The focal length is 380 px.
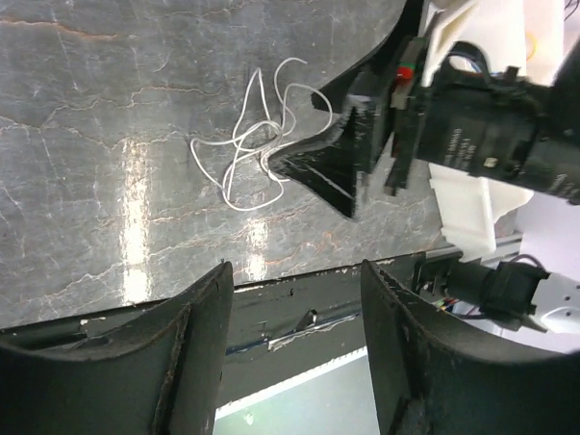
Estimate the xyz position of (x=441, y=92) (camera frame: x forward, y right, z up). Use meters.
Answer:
(0.205, 0.084, 0.069)

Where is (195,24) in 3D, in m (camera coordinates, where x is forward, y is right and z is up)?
(0.270, -0.067, 0.137)

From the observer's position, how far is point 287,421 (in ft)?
1.367

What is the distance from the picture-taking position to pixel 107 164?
25.3cm

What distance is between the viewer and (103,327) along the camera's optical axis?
272mm

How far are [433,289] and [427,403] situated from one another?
1.689ft

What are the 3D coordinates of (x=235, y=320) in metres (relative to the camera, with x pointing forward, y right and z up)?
(0.345, -0.050, -0.095)

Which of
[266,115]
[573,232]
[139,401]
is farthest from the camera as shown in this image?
[573,232]

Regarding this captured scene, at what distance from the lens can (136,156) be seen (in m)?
0.263

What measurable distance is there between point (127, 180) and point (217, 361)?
18.2cm

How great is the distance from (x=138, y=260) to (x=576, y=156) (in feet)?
0.915

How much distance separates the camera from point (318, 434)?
460 mm

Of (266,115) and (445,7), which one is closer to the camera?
(445,7)

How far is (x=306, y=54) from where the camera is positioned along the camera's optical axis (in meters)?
0.335

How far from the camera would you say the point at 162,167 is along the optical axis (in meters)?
0.276

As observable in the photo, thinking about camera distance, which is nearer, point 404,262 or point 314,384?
point 314,384

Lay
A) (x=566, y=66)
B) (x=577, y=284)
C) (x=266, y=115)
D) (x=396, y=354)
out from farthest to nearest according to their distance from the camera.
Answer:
(x=577, y=284), (x=266, y=115), (x=566, y=66), (x=396, y=354)

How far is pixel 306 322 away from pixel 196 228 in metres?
0.172

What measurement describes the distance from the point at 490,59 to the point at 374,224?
0.794ft

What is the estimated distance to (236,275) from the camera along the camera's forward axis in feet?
1.105

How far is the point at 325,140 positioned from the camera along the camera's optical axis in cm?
21.9

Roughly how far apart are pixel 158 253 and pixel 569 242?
781 millimetres

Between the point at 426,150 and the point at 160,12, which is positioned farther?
the point at 160,12
